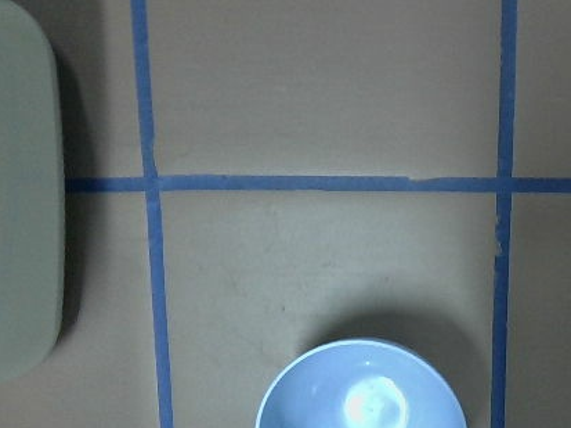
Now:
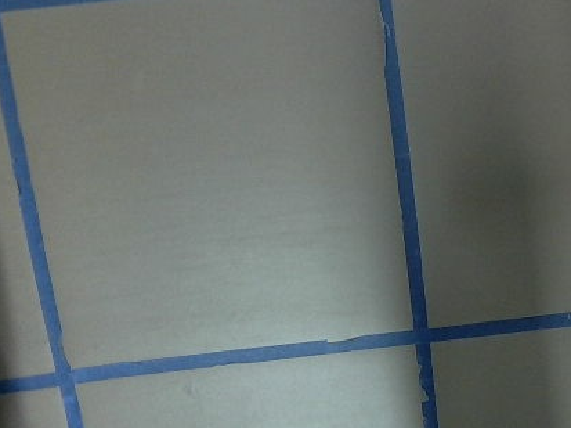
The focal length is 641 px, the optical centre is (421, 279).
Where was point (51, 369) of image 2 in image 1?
[140, 172]
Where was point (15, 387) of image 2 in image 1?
[104, 187]
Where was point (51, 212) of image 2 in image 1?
[159, 15]
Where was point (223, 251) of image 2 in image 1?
[318, 73]
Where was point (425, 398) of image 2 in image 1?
[499, 251]
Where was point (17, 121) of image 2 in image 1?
out of view
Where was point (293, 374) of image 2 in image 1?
[371, 209]
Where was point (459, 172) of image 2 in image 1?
[566, 16]
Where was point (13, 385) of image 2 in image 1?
[101, 185]
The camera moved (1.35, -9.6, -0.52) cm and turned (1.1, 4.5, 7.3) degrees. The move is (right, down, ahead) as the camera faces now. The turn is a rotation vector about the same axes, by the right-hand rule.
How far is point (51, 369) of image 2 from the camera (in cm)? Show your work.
Match in image 1: (140, 172)
Lens distortion: small
Corrected for the turn = (140, 172) rotated by (-1.1, -4.5, -7.3) degrees = (67, 222)
Parallax in y = 222 - 369 = -147 px
Pixels from centre = 222 - 279 = -57 px
Depth = (focal length * move down - pixels from centre * move ahead) / parallax = (641 * (-9.6) - (-57) * (-0.52)) / (-147) = (-6153.6 - 29.64) / (-147) = -6183.24 / (-147) = 42.1 cm
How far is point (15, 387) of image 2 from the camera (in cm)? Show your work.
Match in image 1: (104, 187)
Lens distortion: small
Corrected for the turn = (104, 187) rotated by (-1.1, -4.5, -7.3) degrees = (31, 242)
Parallax in y = 242 - 387 = -145 px
Pixels from centre = 242 - 279 = -37 px
Depth = (focal length * move down - pixels from centre * move ahead) / parallax = (641 * (-9.6) - (-37) * (-0.52)) / (-145) = (-6153.6 - 19.24) / (-145) = -6172.84 / (-145) = 42.6 cm
